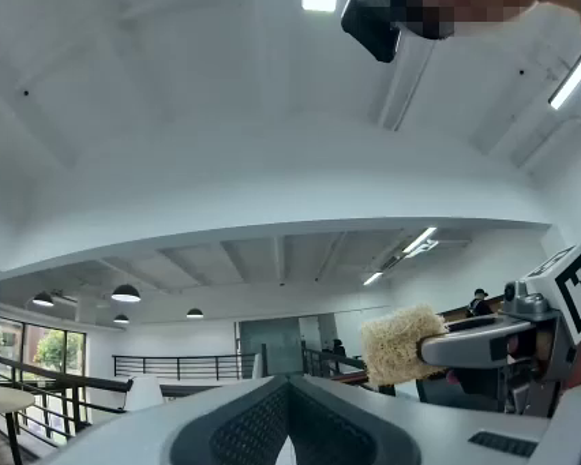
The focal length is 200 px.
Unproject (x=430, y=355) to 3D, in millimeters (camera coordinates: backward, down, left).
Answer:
(-131, 96, -118)

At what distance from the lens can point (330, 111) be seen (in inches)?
94.05

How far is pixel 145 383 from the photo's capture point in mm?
716

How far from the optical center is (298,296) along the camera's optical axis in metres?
7.254

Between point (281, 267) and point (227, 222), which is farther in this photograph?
point (281, 267)

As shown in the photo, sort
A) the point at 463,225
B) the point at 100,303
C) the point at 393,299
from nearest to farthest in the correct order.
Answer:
the point at 463,225, the point at 100,303, the point at 393,299

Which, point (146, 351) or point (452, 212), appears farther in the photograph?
point (146, 351)

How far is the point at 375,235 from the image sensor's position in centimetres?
499.9

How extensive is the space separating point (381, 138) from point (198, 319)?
7372mm

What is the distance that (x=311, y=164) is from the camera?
1993mm

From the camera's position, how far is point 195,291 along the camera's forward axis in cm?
686.0

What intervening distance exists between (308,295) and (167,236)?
252.09 inches

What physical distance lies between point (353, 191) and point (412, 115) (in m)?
1.717

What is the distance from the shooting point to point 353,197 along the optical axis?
1.831 meters

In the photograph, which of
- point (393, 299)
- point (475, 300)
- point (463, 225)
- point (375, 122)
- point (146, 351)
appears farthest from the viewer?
point (393, 299)

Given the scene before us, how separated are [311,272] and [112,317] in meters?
7.220

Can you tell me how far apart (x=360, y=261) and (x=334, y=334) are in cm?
288.7

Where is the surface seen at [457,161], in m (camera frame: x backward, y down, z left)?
(-2.236, -0.993, -2.104)

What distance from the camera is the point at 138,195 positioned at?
181.5 centimetres

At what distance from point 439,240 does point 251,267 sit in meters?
5.149

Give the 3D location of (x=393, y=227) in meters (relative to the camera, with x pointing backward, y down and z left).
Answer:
(-1.905, -0.077, -0.995)

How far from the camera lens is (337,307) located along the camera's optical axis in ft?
23.671

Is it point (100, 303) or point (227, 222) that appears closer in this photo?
point (227, 222)
